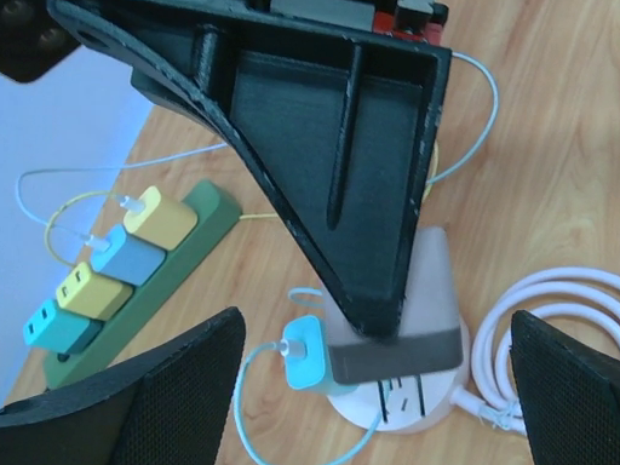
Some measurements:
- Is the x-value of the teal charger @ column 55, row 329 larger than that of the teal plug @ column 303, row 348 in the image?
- No.
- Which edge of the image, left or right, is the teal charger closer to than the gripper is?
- Left.
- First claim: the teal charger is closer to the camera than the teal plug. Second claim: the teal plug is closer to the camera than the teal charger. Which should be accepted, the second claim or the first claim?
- The second claim.
